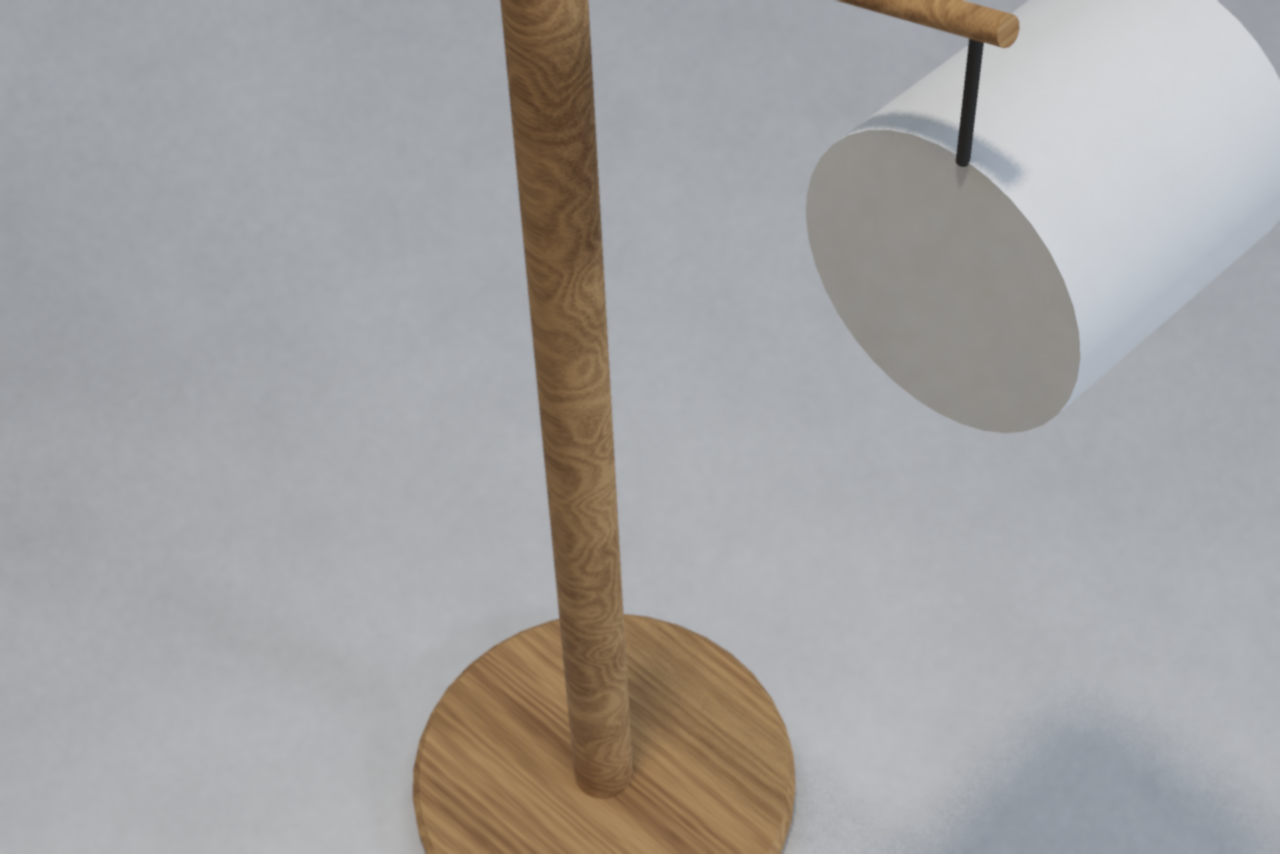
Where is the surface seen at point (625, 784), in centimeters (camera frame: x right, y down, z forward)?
(-0.6, 14.3, 104.1)

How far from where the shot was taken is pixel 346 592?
111.9 centimetres

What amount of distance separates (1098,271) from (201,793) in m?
0.566

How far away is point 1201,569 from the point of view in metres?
1.115

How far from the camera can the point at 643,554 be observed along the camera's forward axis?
112.6 centimetres

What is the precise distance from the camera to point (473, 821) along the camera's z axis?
1.038 metres

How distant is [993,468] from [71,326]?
0.427 metres

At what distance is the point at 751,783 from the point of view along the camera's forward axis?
104.5 cm

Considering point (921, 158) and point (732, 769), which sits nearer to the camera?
point (921, 158)

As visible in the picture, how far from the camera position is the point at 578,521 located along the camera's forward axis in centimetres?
88.0

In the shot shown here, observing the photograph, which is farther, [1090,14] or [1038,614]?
[1038,614]

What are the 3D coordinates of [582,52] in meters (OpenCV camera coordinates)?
(-0.015, -0.101, 0.704)

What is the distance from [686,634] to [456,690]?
0.098m

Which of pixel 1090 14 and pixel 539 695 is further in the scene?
pixel 539 695

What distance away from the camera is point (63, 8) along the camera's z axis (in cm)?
132.8

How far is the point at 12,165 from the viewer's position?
1266 millimetres

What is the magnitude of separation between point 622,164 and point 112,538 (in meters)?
0.306

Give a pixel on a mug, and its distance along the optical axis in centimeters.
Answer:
(1049,203), 60.6 centimeters
